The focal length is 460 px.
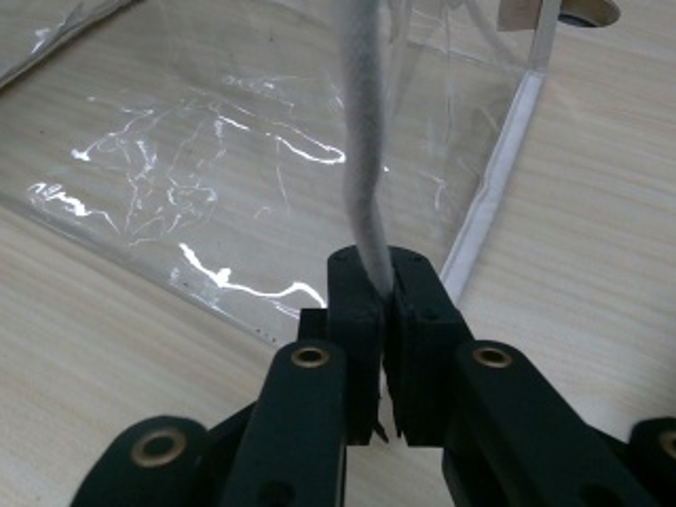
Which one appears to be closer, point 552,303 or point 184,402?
point 184,402

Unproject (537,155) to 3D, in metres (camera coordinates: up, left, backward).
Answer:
(0.046, -0.092, -0.212)

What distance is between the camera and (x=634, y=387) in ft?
0.49

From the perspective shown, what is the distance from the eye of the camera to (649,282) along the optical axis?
17.5 centimetres

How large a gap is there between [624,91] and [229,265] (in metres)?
0.22

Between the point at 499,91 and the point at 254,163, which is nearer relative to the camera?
the point at 254,163

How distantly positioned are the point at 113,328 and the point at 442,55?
215 millimetres

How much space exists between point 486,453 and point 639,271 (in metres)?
0.15

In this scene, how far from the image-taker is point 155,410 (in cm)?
14.3

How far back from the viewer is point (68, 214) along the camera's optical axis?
18.8 cm

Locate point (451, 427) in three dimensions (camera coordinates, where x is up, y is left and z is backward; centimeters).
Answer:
(-3.0, -1.9, -7.8)

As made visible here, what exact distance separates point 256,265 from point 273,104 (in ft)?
0.32

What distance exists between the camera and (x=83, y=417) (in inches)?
5.55

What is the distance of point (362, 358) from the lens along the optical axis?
80 millimetres

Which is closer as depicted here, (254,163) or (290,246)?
(290,246)

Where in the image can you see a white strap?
(364, 136)

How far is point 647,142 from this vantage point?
0.22 metres

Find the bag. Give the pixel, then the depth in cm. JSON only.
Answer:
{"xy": [205, 136], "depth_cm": 21.5}

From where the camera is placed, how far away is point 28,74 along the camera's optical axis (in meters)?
0.24
